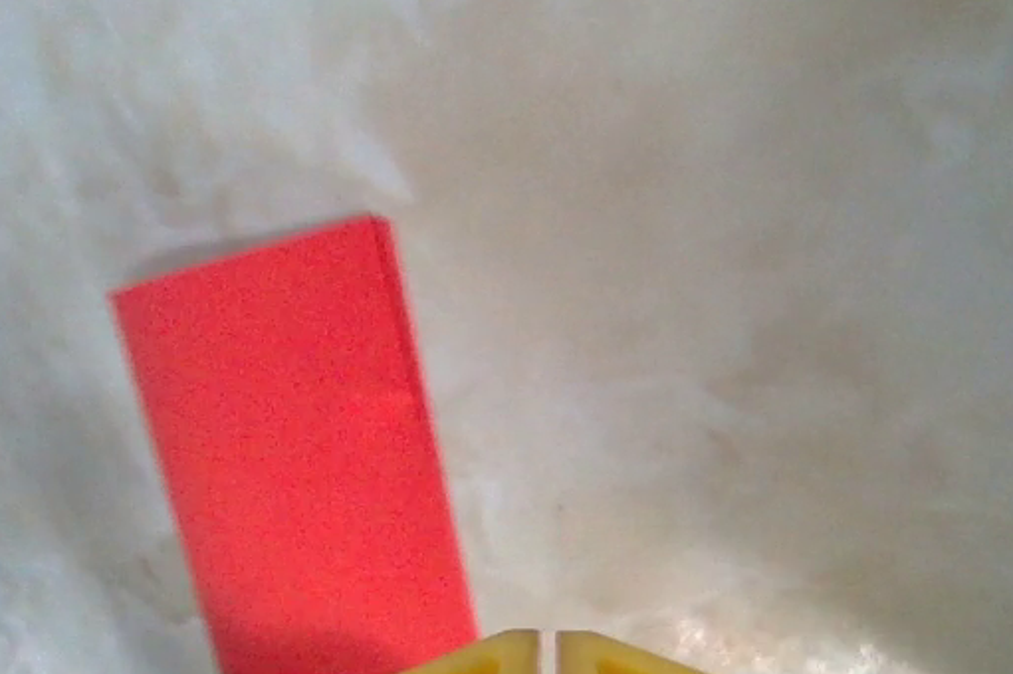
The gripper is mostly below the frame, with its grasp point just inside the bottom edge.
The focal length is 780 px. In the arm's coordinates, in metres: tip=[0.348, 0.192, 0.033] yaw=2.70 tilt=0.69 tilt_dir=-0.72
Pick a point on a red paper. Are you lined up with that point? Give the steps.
Red paper: pixel (274, 361)
Going straight down, the gripper lands at: (659, 581)
Gap right in the picture ≈ -0.090 m
Gap up in the picture ≈ 0.019 m
Picture right, in the arm's axes = (cos(yaw), sin(yaw)) = (cos(2.70), sin(2.70)) = (-0.904, 0.427)
Picture up, in the arm's axes = (-sin(yaw), cos(yaw)) = (-0.427, -0.904)
Move = gap right · picture right + gap up · picture up = -0.090 · (-0.904, 0.427) + 0.019 · (-0.427, -0.904) = (0.073, -0.056) m
Goal = tip + move = (0.348, 0.192) + (0.073, -0.056) = (0.421, 0.136) m
Distance to move = √(0.073² + (-0.056)²) = 0.092 m
Lined up (within 0.02 m)? 0.092 ≥ 0.02, so no
